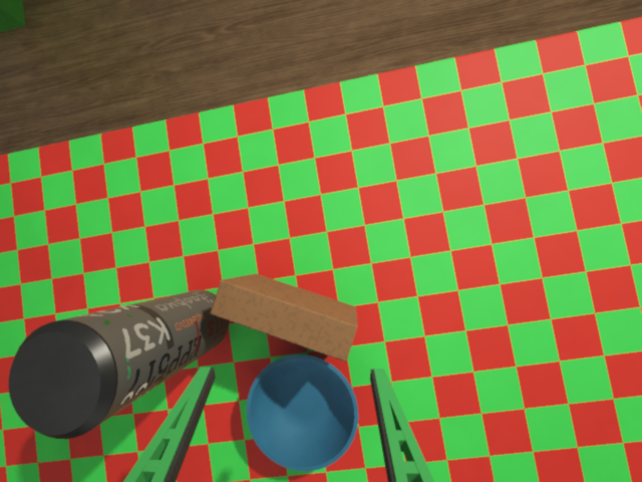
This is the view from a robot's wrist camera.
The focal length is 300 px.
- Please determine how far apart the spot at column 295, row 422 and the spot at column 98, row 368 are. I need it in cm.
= 16.9
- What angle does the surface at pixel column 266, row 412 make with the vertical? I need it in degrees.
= 37
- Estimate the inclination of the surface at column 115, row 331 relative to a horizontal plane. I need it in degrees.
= 90
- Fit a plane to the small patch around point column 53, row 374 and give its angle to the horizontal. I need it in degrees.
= 0
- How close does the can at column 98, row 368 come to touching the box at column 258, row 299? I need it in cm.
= 1.9
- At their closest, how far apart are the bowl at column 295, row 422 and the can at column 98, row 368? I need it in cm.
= 4.3
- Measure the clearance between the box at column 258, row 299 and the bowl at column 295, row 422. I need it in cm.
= 1.8
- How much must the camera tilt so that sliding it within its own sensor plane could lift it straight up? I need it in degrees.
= 84
